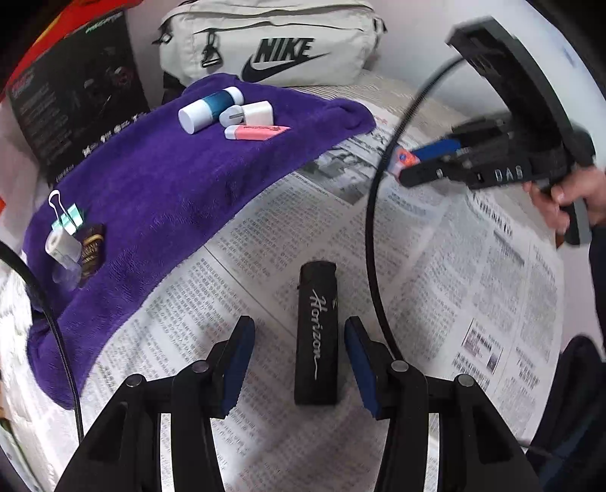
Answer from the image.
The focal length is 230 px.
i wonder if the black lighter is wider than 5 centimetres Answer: No.
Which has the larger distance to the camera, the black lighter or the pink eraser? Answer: pink eraser
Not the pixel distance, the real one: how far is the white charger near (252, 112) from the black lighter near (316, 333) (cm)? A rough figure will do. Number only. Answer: 21
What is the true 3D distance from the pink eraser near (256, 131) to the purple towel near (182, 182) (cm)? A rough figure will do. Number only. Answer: 8
